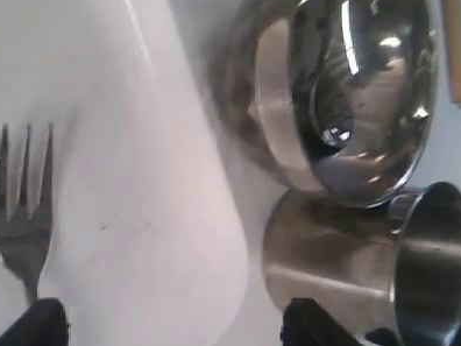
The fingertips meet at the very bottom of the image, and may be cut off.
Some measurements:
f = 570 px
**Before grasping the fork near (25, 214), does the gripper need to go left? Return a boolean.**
True

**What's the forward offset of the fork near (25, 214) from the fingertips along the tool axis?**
8.3 centimetres more.

